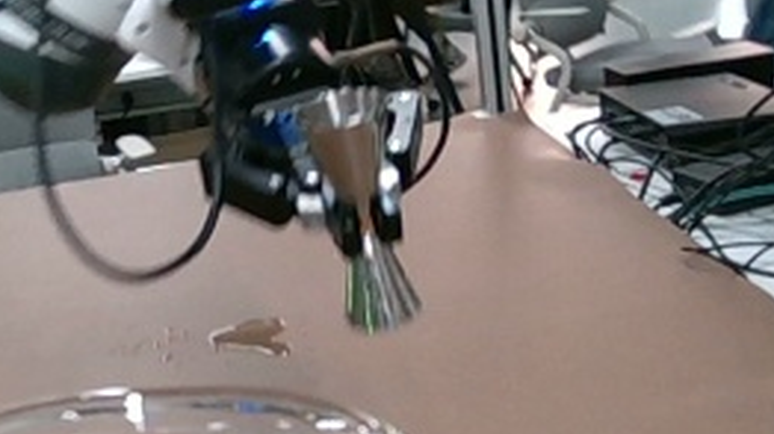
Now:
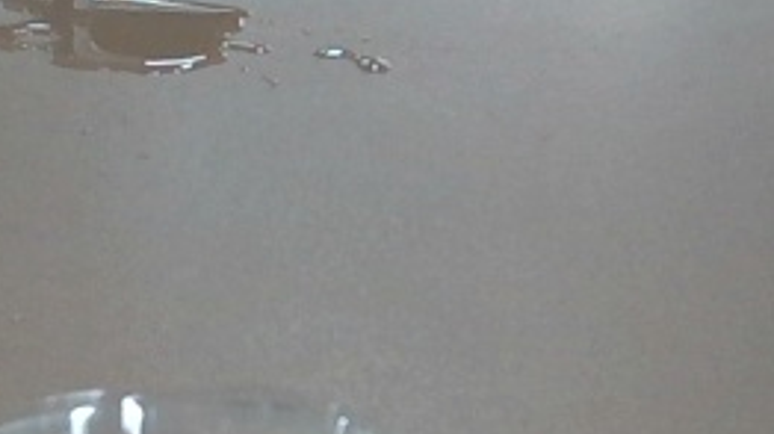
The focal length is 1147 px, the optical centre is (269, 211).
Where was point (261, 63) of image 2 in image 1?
out of view
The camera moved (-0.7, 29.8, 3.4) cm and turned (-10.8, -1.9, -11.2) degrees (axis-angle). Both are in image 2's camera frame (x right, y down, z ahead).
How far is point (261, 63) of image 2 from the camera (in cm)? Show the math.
Match in image 1: out of view, so can't triangulate
Depth: about 40.3 cm
